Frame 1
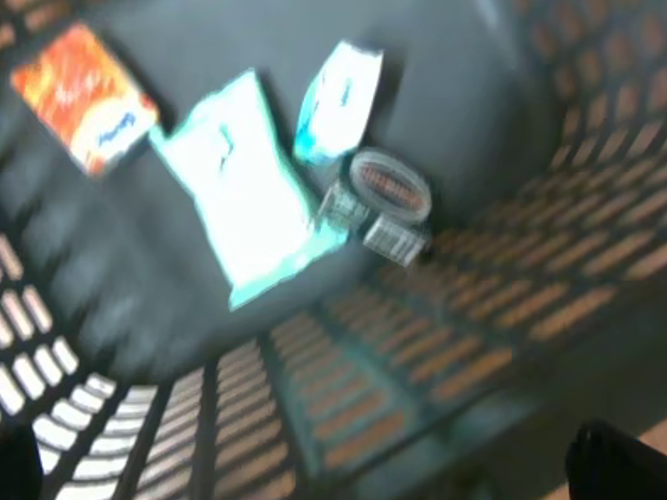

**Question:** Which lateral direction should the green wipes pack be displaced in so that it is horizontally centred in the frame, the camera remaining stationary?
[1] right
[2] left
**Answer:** 1

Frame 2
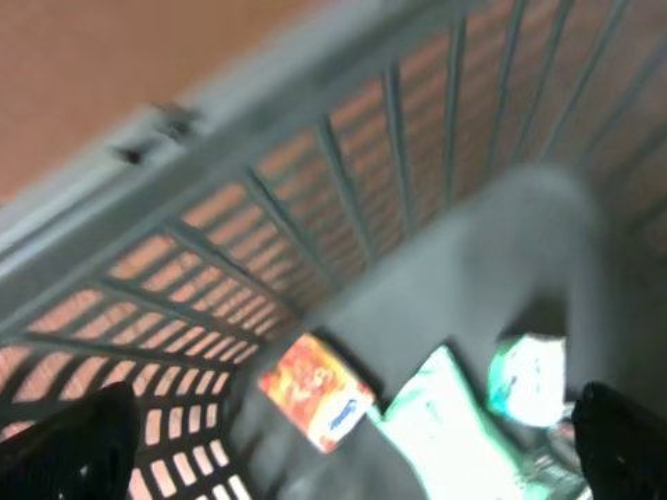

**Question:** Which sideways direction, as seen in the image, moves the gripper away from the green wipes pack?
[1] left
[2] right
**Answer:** 1

